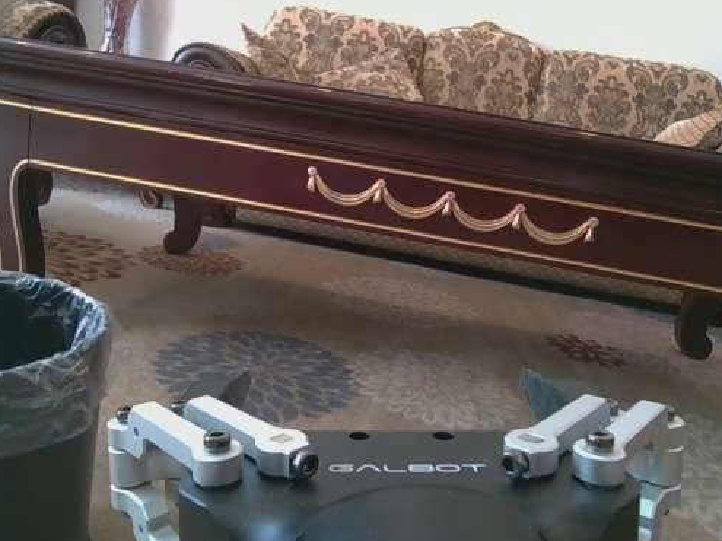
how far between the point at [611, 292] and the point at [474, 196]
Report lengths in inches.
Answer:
about 53.5 in
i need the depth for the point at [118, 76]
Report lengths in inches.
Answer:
about 35.3 in
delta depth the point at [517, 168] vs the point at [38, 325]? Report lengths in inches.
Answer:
about 11.9 in
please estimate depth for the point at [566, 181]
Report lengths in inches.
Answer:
about 33.5 in
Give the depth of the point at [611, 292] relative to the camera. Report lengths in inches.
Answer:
about 79.6 in
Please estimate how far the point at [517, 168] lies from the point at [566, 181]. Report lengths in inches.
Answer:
about 3.0 in
